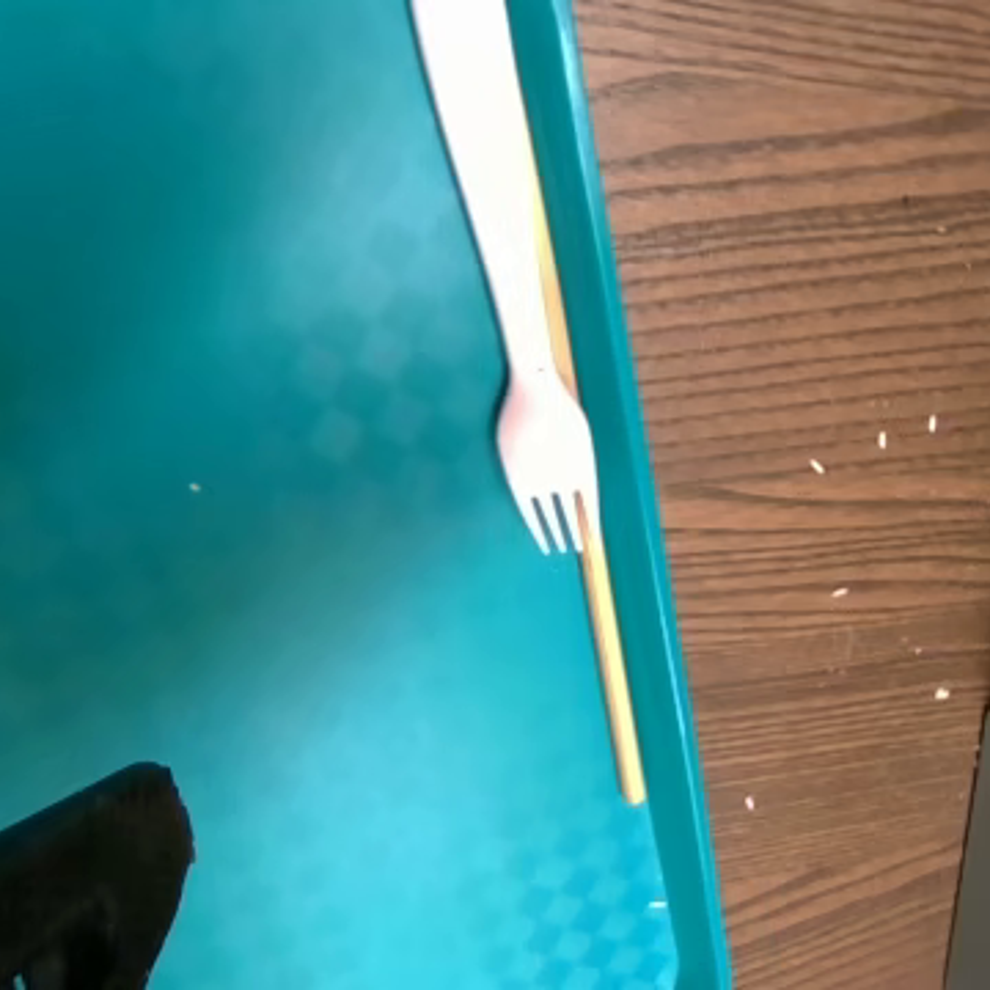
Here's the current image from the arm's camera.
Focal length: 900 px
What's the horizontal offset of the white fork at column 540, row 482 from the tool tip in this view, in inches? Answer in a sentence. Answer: The left/right displacement of the white fork at column 540, row 482 relative to the tool tip is 0.8 inches to the left.
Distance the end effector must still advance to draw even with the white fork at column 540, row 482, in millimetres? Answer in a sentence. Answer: Looking down the gripper's axis, the fingertips are behind the white fork at column 540, row 482 by 155 millimetres.
